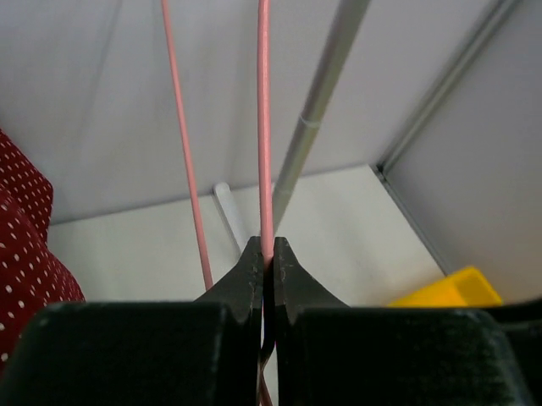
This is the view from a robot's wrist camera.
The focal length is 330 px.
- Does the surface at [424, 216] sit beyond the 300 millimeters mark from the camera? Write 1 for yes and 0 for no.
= 1
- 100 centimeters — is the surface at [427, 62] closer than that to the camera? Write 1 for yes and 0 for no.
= 1
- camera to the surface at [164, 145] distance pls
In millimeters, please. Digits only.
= 521
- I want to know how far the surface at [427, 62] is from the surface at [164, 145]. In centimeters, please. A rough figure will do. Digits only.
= 50
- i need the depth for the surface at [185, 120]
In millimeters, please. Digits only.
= 495
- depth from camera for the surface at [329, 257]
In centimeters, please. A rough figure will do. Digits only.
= 65
